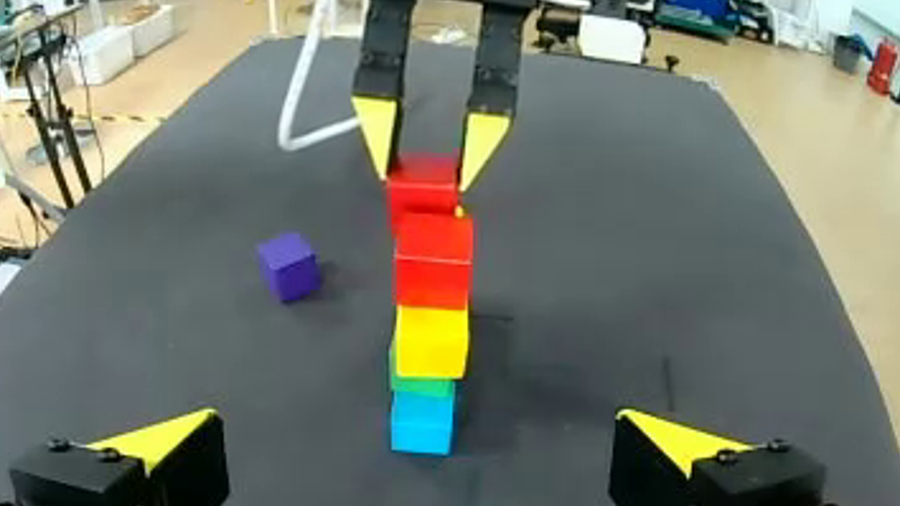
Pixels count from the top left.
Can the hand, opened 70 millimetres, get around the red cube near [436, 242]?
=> yes
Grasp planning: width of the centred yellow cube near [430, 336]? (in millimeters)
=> 31 millimetres
